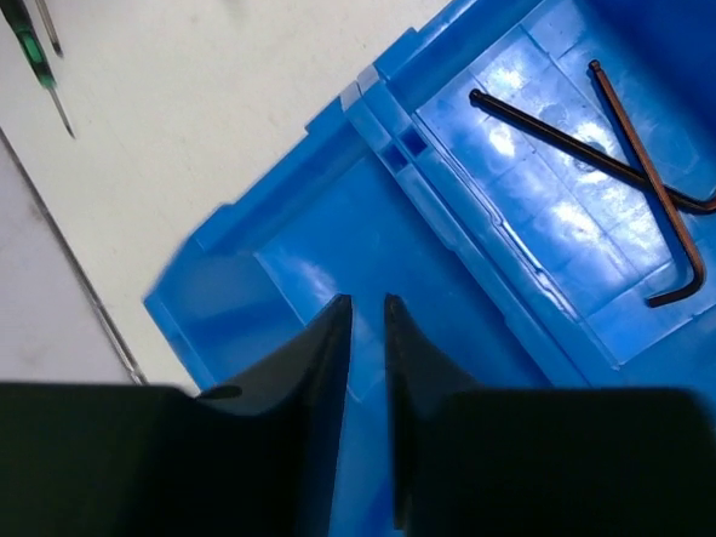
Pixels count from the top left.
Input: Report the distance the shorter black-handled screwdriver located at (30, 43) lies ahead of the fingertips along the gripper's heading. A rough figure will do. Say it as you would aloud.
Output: twenty-nine centimetres
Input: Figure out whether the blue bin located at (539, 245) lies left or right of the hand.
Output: right
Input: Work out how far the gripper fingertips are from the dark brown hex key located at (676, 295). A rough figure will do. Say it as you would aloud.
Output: twenty-one centimetres
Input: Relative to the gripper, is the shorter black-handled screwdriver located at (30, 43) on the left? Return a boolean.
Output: true
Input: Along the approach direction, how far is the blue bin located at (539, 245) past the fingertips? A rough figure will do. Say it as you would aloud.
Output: eleven centimetres
